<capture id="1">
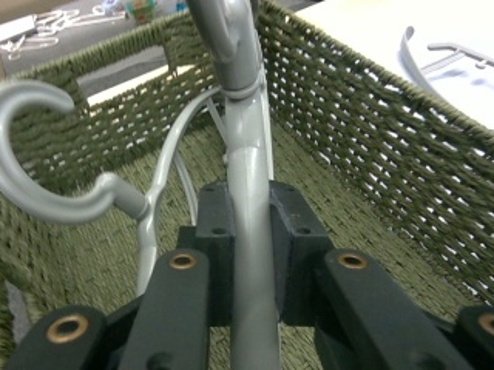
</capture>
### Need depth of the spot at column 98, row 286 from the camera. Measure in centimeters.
25 centimetres.

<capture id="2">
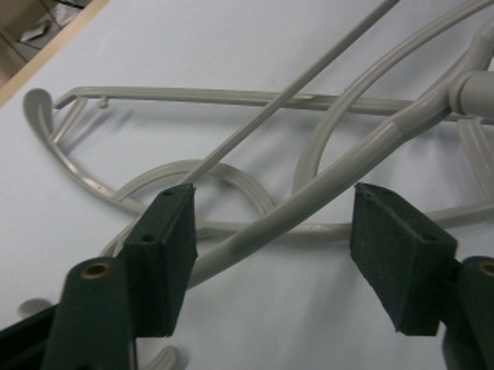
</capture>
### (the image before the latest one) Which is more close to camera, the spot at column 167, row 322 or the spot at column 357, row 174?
The spot at column 167, row 322.

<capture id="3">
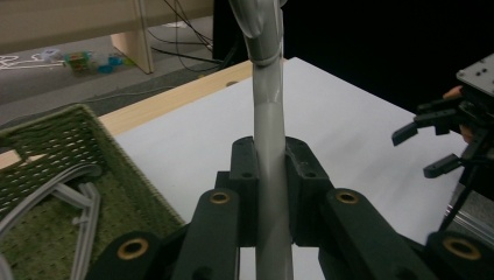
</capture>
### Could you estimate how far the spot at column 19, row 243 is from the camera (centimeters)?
31 centimetres.

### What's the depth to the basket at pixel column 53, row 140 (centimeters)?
33 centimetres.

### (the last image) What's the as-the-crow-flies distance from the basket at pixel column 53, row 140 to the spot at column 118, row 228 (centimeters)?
14 centimetres.

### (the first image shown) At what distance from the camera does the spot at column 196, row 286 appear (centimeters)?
6 centimetres.

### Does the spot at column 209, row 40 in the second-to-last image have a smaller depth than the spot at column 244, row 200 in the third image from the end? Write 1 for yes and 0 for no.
0

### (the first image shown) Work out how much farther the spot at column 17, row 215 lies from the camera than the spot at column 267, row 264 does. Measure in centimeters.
13 centimetres.

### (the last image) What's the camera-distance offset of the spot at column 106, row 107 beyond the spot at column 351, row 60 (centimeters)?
43 centimetres.

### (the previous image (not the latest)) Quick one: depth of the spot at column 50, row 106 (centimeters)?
32 centimetres.

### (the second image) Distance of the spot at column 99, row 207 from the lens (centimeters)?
24 centimetres.

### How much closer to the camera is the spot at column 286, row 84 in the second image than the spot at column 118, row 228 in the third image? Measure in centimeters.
8 centimetres.

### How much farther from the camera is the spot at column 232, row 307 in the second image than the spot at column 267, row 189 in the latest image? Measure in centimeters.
8 centimetres.

